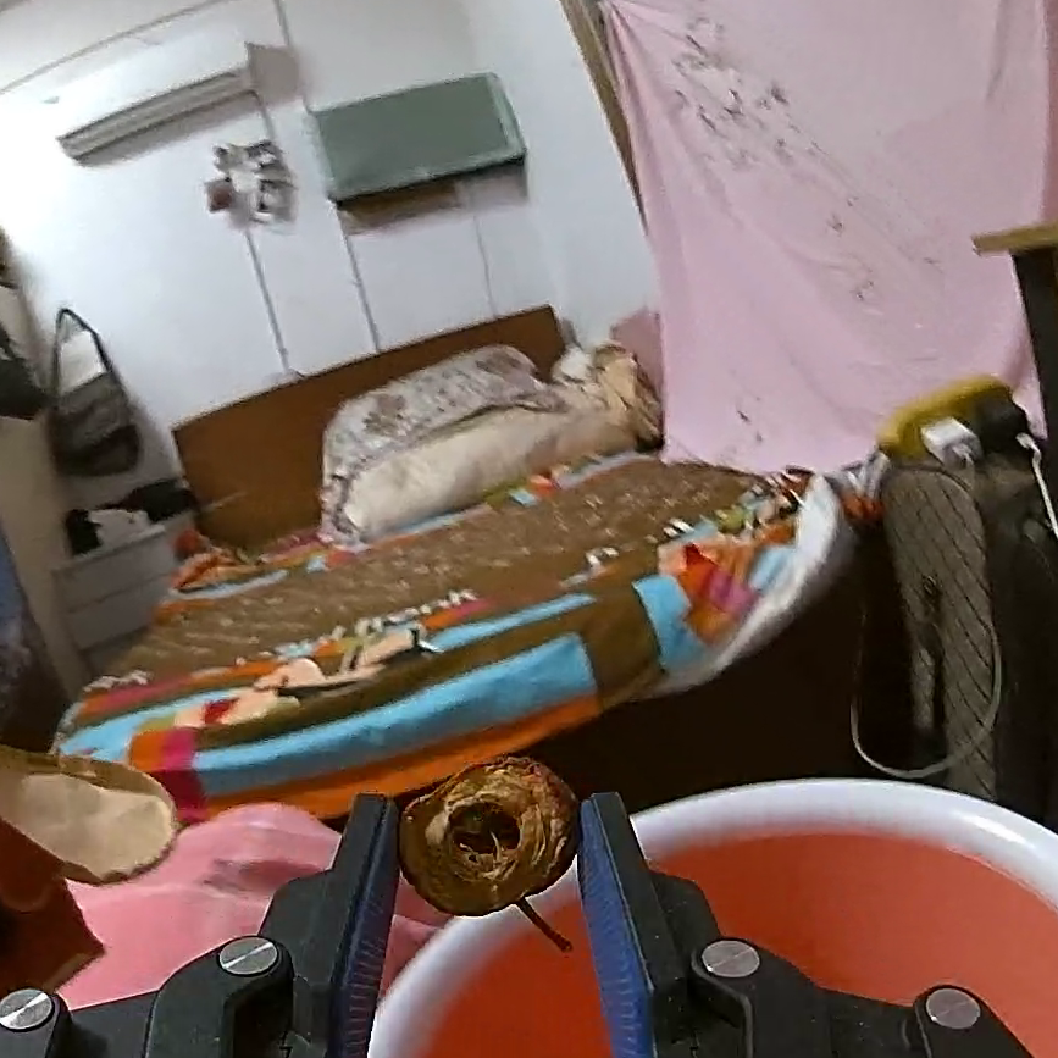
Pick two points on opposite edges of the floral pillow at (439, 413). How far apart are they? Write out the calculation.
Actual span ≈ 74.1 cm
Edges: (321, 488), (528, 358)
Span in the image = √((528 - 321)² + (488 - 358)²) = 244 px
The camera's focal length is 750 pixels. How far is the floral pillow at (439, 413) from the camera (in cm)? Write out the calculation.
Depth = focal length · actual span / span in the image = 750 · 74.1 / 244 = 227.8 cm
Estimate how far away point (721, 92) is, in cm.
118.3
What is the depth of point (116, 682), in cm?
121.7
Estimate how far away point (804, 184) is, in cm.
108.4
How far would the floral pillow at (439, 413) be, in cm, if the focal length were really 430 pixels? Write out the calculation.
Depth = focal length · actual span / span in the image = 430 · 74.1 / 244 = 130.6 cm
